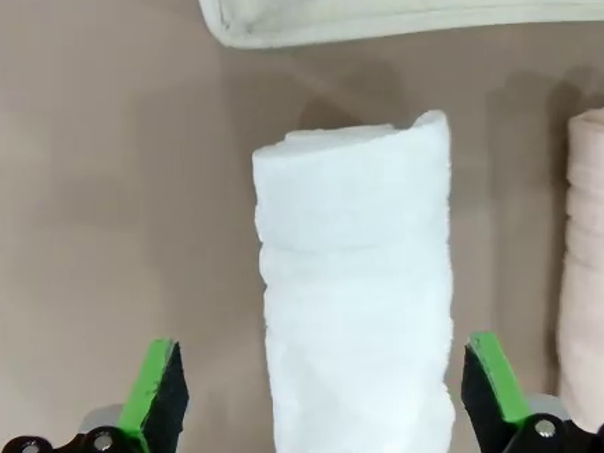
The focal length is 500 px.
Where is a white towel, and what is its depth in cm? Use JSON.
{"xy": [352, 211], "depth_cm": 17.3}
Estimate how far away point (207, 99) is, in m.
0.22
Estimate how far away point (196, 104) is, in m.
0.22
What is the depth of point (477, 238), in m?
0.27
